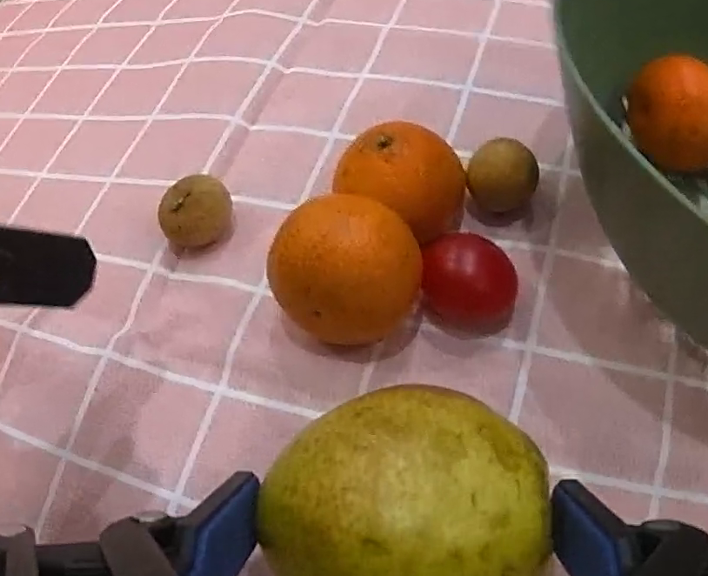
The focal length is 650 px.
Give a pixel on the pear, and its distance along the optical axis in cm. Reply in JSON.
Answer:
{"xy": [405, 525], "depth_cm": 10.5}

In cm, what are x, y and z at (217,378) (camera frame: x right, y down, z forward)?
(-4.6, 2.9, 21.3)

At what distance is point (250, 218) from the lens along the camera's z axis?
0.247 m

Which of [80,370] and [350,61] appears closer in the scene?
[80,370]

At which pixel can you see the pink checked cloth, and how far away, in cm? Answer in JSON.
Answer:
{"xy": [70, 99], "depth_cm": 31.7}

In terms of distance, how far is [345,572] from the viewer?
0.348ft

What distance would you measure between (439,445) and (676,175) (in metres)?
0.172

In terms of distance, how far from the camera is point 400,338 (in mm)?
210

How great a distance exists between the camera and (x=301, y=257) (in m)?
0.185

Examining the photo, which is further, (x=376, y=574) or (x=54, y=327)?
(x=54, y=327)

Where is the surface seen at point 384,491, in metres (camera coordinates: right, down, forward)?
(0.005, 0.035, 0.109)

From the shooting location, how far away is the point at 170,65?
313mm

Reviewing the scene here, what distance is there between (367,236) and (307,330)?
0.118ft

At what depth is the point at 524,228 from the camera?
0.739 feet

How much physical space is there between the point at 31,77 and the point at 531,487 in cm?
35.9

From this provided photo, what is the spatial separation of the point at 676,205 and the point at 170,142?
0.716 feet

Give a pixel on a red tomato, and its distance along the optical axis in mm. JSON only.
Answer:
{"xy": [470, 279], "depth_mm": 193}

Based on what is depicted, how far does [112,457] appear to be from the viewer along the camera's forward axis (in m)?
0.203

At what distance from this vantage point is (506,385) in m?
0.195

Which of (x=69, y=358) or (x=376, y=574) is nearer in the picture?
(x=376, y=574)
